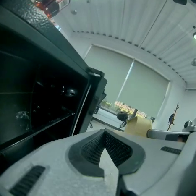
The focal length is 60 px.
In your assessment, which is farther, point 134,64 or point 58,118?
point 134,64

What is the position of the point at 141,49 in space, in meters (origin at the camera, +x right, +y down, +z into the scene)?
(1.470, -1.697, 1.582)

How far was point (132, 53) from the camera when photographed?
1723 mm

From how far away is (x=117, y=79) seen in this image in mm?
2071

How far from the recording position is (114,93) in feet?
6.974

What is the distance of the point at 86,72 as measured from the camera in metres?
0.184

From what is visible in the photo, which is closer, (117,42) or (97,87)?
(97,87)

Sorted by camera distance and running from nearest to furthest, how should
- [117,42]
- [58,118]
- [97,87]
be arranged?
[58,118] → [97,87] → [117,42]

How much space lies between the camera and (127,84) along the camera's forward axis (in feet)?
6.613

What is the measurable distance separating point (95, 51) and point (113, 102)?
2074 millimetres

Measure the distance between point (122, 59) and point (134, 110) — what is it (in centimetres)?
189.4

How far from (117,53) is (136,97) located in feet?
5.754

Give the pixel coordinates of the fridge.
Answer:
(25, 99)

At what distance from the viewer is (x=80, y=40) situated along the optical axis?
2.011 metres

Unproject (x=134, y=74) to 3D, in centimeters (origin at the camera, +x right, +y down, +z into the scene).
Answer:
(128.5, -81.4, 194.0)

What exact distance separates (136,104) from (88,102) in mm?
2253

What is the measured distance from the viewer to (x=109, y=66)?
2.084 m

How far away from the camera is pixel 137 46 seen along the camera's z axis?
1.583 meters
